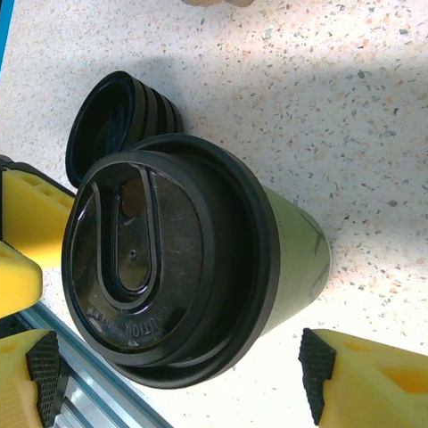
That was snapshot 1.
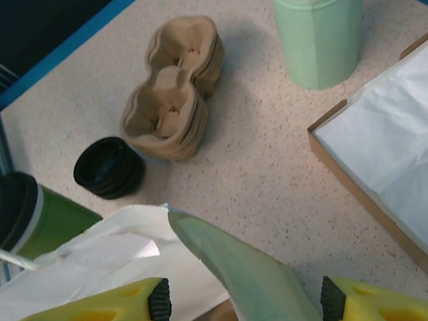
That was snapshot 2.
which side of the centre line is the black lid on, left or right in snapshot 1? left
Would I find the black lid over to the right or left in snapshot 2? left
